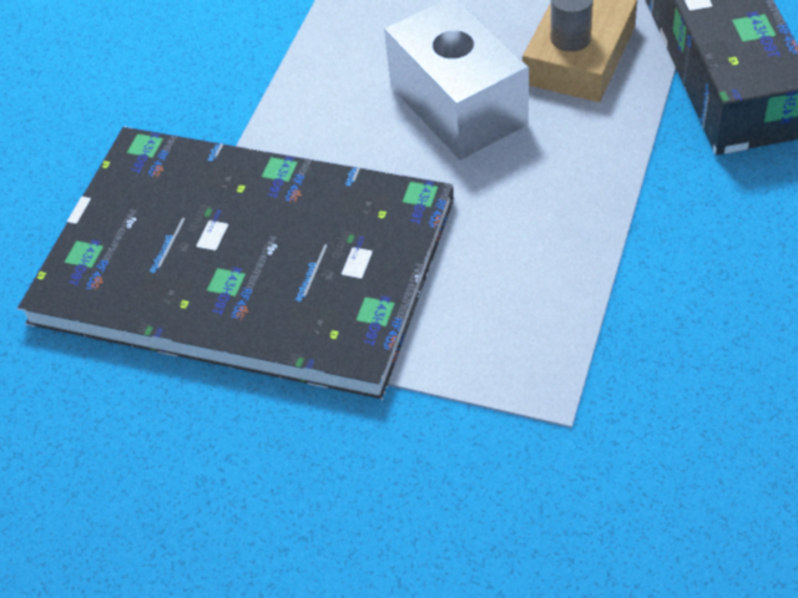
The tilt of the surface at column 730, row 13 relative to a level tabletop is 0 deg.
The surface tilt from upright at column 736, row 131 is 0 deg.
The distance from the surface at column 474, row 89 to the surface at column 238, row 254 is 15.0 cm.
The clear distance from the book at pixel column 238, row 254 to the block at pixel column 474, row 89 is 2.8 cm.
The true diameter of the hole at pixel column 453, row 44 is 2.3 cm.
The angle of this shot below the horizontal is 53 deg.
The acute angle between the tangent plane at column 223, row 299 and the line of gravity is 90 deg.
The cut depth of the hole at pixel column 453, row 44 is 1.6 cm.
